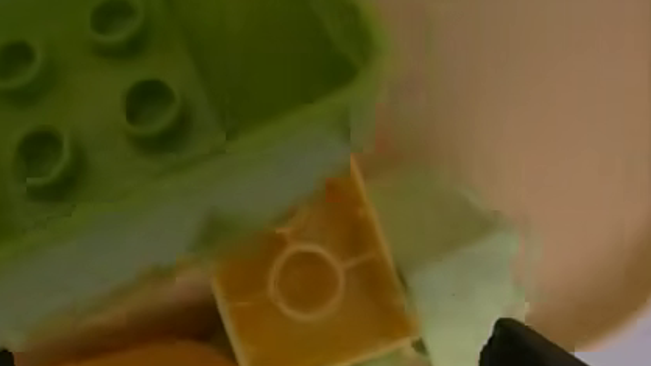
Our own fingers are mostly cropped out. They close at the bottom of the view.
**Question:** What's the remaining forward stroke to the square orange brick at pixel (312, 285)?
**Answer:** around 1.6 centimetres

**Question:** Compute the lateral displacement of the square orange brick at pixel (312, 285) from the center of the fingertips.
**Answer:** 1.3 centimetres to the right

